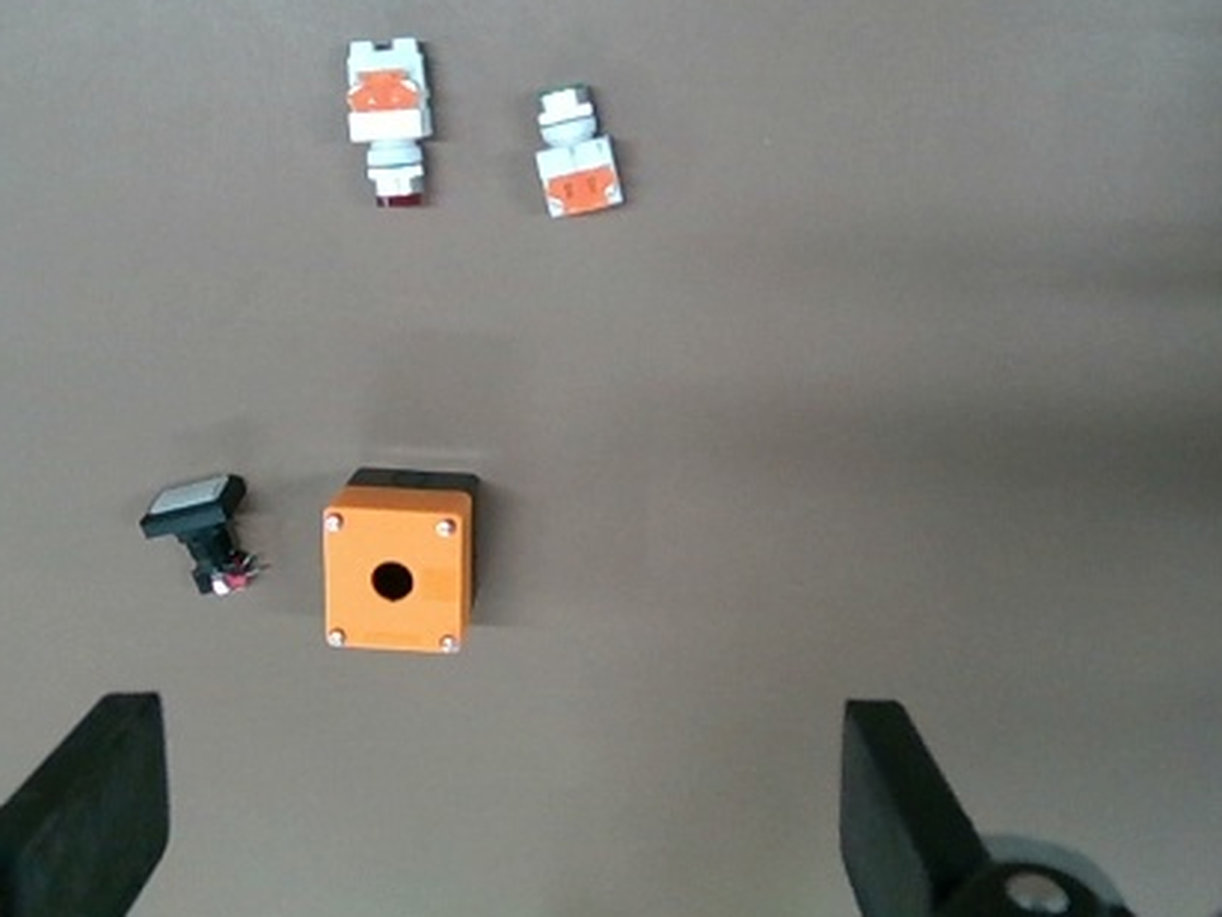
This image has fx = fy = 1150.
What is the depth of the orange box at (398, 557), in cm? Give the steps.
Actual size: about 9.5 cm
Endpoints: (393, 647), (403, 470)
Apparent size = sqrt((403 - 393)^2 + (647 - 470)^2) = 177 px
Distance = focal length * actual size / apparent size = 1150 * 9.5 / 177 = 61.7 cm
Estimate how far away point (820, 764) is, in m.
0.665
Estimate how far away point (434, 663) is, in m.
0.667
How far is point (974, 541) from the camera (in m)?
0.631
